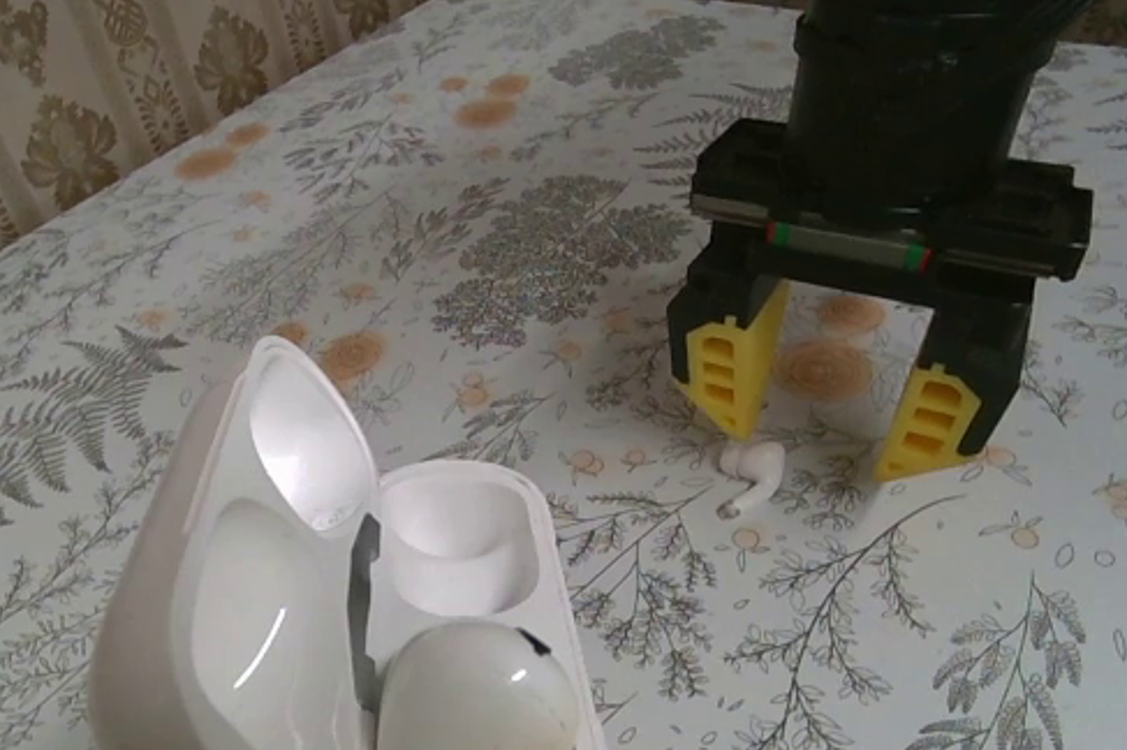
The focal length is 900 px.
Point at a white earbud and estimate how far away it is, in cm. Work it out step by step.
Location: (757, 464)
Edges: (750, 445), (750, 510)
Size in the image = 510 - 445 = 65 px
Actual size ~ 2.4 cm
Depth = focal length * actual size / size in the image = 900 * 2.4 / 65 = 33.2 cm
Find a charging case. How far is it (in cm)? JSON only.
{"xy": [285, 568], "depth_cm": 7.4}
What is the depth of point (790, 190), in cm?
24.3
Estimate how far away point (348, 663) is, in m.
0.07
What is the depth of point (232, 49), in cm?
62.8
